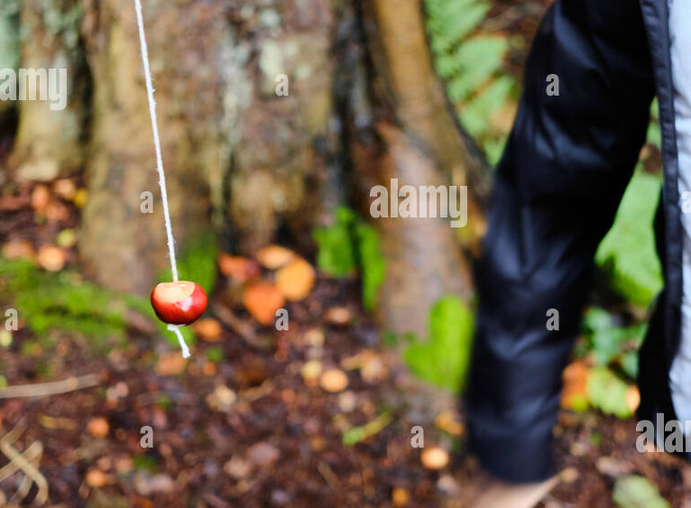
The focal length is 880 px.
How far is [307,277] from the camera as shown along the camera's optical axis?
10.5 ft

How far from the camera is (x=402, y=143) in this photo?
116 inches

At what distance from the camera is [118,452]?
2.80 meters

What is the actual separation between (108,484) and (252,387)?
0.53 meters

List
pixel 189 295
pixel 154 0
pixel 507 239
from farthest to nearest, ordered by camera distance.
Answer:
pixel 154 0, pixel 507 239, pixel 189 295

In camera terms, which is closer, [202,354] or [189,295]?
[189,295]

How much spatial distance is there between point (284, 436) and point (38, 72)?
1528 mm

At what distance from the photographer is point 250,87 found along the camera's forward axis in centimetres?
292

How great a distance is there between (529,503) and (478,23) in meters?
2.38

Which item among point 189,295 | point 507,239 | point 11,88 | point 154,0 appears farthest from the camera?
point 11,88

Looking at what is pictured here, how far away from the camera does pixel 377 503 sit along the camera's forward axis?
280 cm

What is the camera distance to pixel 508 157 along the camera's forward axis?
1.77 m

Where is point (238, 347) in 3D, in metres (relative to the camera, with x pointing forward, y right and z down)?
(3.05, -0.36, 0.32)

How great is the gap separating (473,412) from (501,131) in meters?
1.74

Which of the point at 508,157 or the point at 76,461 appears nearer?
the point at 508,157

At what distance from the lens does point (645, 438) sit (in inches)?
79.9

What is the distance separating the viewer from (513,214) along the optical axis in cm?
176

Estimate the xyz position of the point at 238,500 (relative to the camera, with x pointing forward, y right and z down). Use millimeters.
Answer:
(2769, -328, 762)

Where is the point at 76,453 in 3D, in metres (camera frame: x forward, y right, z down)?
(2.79, -0.82, 0.61)

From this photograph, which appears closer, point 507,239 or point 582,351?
point 507,239

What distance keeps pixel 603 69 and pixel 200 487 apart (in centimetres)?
186

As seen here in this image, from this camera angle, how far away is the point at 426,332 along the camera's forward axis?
2.99 m

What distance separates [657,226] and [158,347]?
173 centimetres
